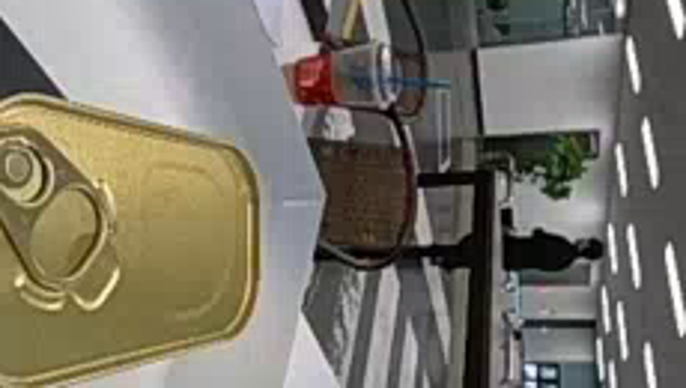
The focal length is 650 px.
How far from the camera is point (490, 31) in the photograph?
746.3 cm

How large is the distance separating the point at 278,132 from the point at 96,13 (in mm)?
146

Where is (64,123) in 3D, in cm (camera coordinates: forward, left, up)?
(12.8, 5.5, 1.4)

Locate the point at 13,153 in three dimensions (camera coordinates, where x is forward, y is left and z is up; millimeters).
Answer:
(118, 60, 7)

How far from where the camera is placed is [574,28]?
740.5 cm

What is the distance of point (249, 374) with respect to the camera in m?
0.397

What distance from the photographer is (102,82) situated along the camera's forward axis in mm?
355

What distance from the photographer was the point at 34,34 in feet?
1.017

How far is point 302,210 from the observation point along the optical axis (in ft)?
1.613

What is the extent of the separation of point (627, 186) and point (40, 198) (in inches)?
301.42

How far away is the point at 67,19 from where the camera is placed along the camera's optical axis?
0.331 meters

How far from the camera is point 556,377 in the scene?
7478 mm

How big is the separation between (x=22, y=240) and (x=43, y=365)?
0.024 metres

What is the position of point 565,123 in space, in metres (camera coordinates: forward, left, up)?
(7.305, -2.488, 0.775)

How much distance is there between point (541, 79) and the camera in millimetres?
7339
